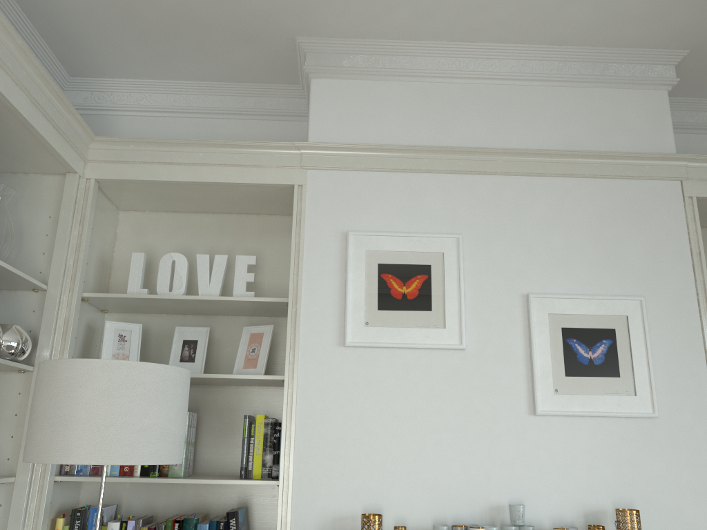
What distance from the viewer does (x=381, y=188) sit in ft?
8.88

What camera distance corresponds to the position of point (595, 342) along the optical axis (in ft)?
8.27

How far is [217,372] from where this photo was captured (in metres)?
2.83

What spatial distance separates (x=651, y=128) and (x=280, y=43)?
1.77 metres

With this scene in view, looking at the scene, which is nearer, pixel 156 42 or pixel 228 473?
pixel 228 473

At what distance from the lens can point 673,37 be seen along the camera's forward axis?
2.78 metres

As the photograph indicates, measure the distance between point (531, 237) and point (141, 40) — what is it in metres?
2.01

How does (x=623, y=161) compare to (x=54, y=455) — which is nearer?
(x=54, y=455)

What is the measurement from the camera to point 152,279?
2.95m

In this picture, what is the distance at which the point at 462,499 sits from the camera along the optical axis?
7.71ft

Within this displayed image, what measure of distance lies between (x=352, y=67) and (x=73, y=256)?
1.49 metres

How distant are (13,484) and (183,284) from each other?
3.24 ft

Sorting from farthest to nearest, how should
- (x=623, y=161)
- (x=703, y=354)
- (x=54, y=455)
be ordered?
(x=623, y=161)
(x=703, y=354)
(x=54, y=455)

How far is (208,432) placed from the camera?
276 centimetres

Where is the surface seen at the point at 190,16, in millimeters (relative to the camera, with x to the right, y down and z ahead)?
(-720, -1101, 2709)

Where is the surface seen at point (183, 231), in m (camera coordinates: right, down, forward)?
(-0.84, -0.17, 3.02)

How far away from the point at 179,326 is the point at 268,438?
25.7 inches

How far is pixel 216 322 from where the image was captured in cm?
290

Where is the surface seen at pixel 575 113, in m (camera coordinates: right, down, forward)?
(1.03, -0.70, 2.84)

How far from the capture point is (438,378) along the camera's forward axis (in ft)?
8.13

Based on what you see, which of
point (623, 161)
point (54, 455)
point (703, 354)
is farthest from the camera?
point (623, 161)

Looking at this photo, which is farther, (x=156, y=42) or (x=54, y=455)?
(x=156, y=42)

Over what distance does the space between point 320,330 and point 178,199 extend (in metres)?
0.98
